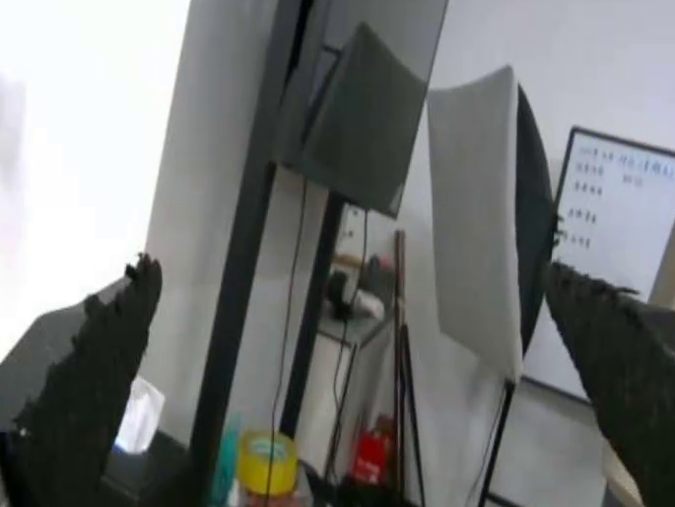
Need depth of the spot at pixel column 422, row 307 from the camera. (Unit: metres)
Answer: 2.644 metres.
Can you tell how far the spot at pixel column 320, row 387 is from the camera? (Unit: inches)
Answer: 66.2 inches.
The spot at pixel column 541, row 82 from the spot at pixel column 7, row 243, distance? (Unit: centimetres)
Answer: 237.2 centimetres.
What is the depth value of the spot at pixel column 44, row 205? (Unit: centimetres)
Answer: 72.8 centimetres.
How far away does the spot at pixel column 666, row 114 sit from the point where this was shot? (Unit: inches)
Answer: 90.1 inches.
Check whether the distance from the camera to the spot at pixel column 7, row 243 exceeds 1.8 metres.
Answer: No.
